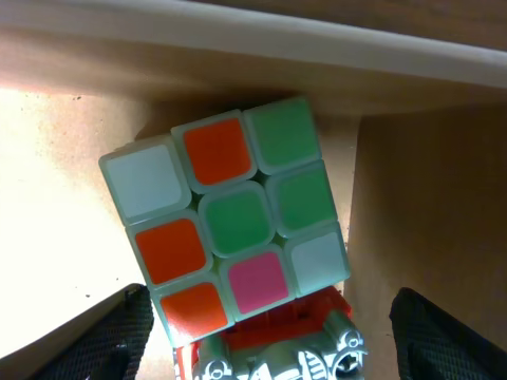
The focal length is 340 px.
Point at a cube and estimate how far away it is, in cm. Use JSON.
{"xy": [143, 173], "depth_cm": 8.5}
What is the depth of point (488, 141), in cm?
8.8
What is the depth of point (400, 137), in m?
0.12
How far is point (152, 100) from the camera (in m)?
0.14
